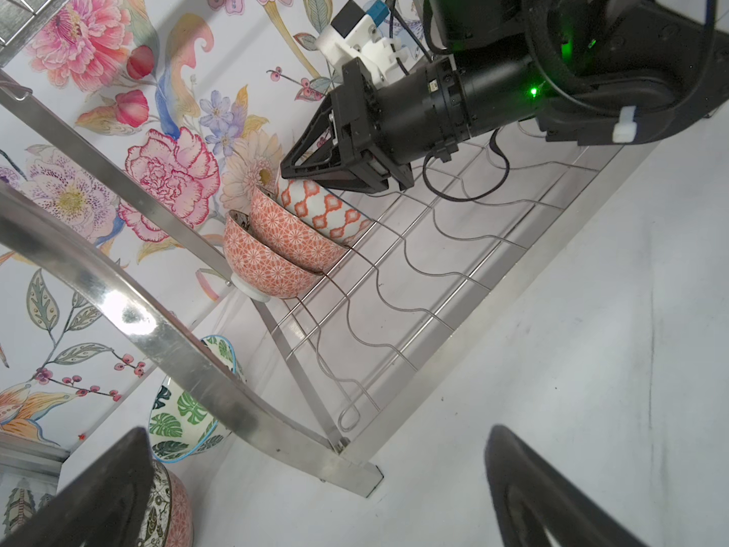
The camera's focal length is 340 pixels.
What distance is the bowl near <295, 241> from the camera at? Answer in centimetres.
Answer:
That's 31.4 cm.
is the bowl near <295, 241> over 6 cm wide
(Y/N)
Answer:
N
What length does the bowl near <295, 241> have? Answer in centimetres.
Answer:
9.5 cm, roughly.
